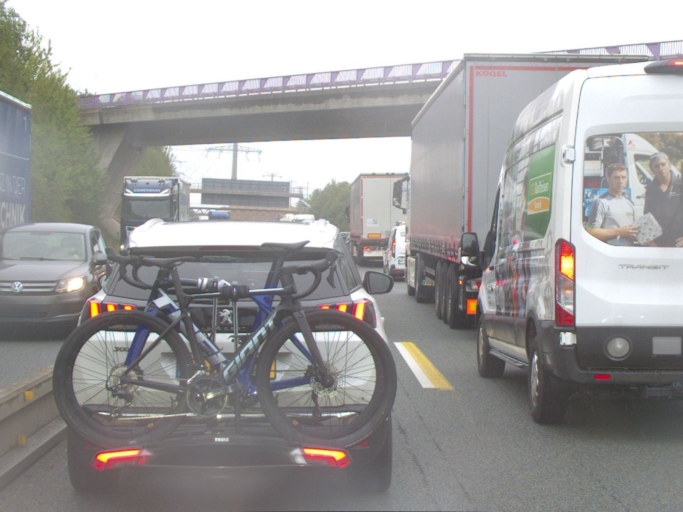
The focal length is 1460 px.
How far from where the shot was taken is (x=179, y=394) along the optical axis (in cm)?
743

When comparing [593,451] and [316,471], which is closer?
[316,471]

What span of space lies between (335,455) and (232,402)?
553mm

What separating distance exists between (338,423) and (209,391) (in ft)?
2.07

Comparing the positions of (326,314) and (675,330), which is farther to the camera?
(675,330)

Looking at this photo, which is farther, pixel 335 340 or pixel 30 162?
pixel 30 162

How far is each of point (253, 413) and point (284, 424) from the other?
0.24m

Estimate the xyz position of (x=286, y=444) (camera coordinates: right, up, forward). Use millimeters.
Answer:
(-262, -888, 6940)

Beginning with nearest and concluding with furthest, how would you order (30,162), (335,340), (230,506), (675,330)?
(230,506) → (335,340) → (675,330) → (30,162)

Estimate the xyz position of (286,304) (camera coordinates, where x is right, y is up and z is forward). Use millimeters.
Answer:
(-263, -232, 7024)

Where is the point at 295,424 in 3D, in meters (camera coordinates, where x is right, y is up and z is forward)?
(-0.22, -0.80, 6.96)

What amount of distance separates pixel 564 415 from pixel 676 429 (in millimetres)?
787

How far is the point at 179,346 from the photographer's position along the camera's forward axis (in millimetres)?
6907

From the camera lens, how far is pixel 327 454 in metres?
6.98

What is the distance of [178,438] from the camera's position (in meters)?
6.95

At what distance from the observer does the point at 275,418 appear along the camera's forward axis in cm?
694

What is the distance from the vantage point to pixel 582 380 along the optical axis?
10.3 meters

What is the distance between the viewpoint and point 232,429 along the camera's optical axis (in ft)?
22.8

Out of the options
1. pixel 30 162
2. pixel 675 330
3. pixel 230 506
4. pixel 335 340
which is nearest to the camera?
pixel 230 506

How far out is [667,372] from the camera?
33.9 feet

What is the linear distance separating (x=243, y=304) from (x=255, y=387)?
408mm

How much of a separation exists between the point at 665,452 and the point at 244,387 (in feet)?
14.3

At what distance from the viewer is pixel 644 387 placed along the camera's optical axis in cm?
1030
